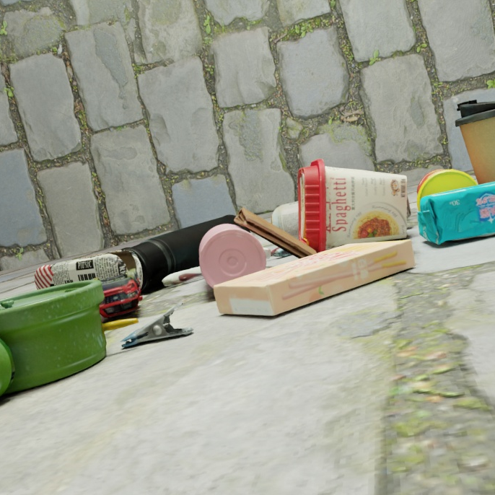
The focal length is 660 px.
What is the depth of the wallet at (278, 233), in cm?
70.9
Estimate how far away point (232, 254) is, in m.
0.70
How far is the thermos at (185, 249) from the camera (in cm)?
92.8
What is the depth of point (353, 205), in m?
0.76
